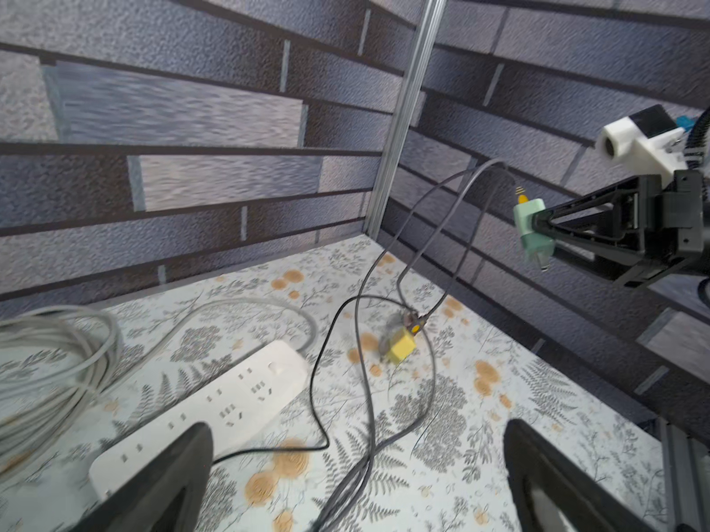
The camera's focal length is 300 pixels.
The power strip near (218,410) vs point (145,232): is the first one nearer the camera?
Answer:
yep
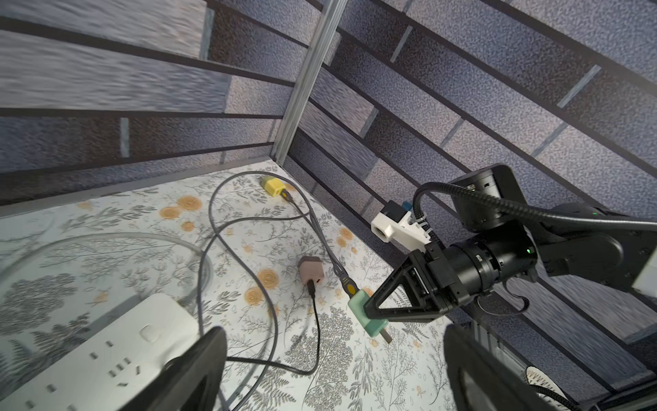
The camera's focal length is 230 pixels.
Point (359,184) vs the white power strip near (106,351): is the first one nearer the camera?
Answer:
nope
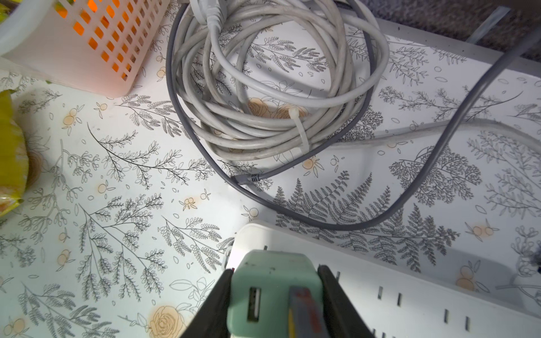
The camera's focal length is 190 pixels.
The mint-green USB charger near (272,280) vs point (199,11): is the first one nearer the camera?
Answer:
yep
